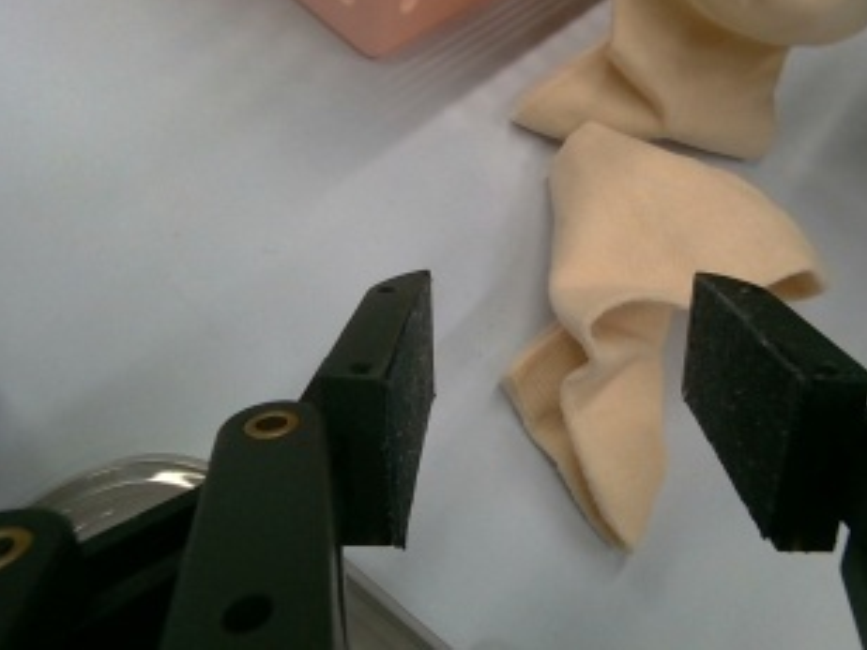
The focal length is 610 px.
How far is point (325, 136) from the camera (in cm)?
19.1
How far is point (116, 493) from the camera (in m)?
0.13
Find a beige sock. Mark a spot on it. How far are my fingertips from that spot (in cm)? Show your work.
Where the fingertips would meet: pixel (555, 323), depth: about 11.2 cm
Beige sock: pixel (660, 220), depth: about 17.2 cm
Forward = object depth - fingertip depth = 17.2 - 11.2 = 6.0 cm
Right of the fingertips: about 3.5 cm
Down from the fingertips: about -2.8 cm
Straight-line distance = sqrt(forward^2 + right^2 + down^2) = sqrt(6.0^2 + 3.5^2 + (-2.8)^2) = 7.5 cm
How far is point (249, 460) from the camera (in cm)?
6.6
